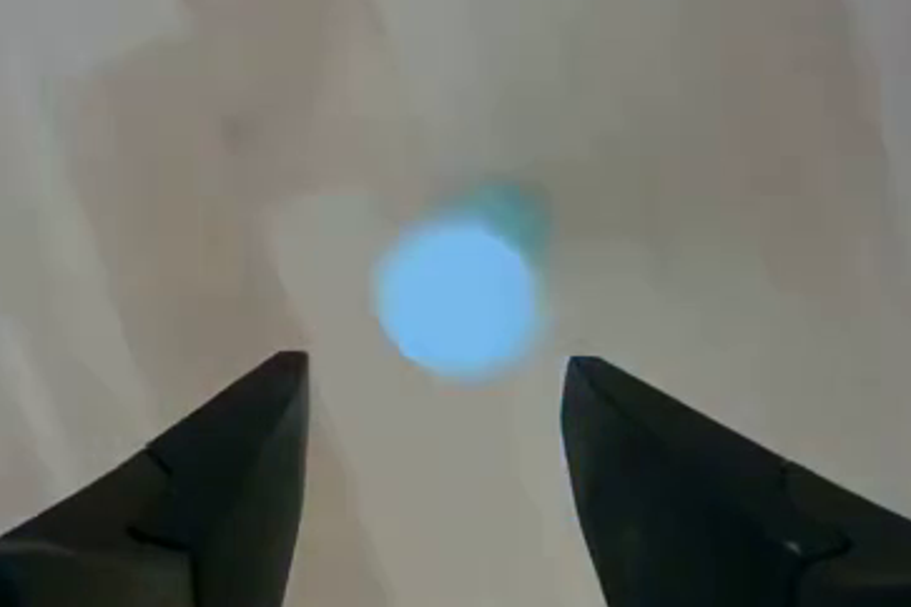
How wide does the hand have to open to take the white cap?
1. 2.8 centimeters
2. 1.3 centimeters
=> 1.
